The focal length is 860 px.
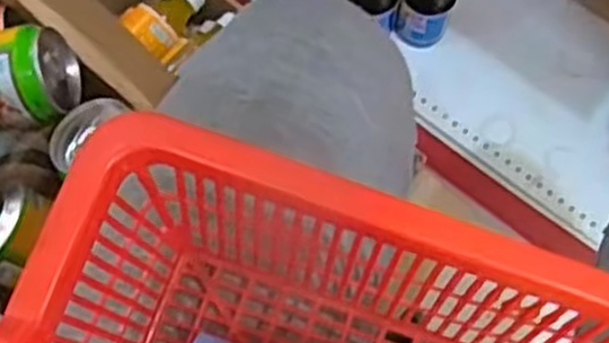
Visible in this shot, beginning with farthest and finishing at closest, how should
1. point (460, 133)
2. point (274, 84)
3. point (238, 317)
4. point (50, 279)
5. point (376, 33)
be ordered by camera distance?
point (460, 133) > point (376, 33) > point (274, 84) > point (238, 317) > point (50, 279)

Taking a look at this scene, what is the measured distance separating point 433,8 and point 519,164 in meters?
0.17

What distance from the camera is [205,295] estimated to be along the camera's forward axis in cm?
32.7

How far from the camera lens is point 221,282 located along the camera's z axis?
32.9cm

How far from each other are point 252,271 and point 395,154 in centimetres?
9.0

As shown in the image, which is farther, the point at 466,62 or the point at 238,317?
the point at 466,62

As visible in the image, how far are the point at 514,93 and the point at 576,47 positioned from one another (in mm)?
81

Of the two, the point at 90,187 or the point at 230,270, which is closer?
the point at 90,187

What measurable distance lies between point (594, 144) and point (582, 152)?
1.5cm

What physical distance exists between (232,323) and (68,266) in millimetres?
88

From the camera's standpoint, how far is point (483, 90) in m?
0.84

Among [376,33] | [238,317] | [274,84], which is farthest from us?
[376,33]

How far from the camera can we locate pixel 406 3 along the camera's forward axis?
80.8 cm

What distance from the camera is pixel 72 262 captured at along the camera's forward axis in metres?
0.25

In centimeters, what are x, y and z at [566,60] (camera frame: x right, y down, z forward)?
(26.4, -11.2, 85.2)

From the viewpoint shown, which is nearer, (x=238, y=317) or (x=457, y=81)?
(x=238, y=317)

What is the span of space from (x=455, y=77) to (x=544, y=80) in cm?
9.1

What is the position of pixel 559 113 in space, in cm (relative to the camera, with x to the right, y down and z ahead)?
(25.2, -5.7, 83.2)

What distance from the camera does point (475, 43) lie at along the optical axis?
0.85 m

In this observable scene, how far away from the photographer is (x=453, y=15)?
85.9 centimetres

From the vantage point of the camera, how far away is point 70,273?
0.25m

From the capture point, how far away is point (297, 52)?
36.8 centimetres

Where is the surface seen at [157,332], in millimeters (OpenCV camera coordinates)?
(-55, 60, 323)
